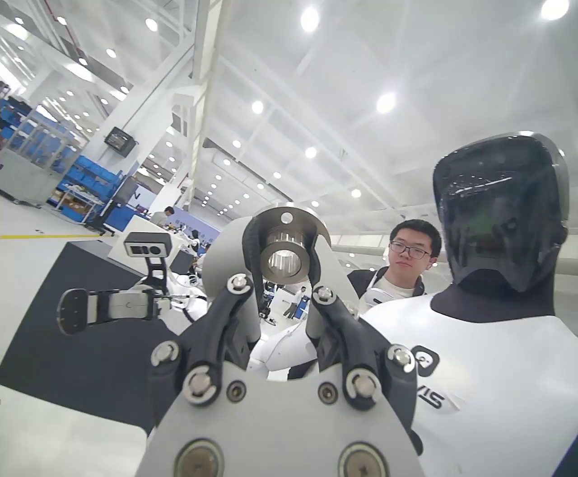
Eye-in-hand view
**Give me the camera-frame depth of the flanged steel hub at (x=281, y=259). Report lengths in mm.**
137 mm

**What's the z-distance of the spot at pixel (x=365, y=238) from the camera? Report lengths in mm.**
8226 mm

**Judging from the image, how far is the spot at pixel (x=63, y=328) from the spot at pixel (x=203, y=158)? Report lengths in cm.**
892.2 cm

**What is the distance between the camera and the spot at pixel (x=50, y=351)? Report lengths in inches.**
33.8 in

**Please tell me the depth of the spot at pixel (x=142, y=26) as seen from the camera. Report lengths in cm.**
460.6 cm

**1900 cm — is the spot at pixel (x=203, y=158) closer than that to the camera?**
Yes

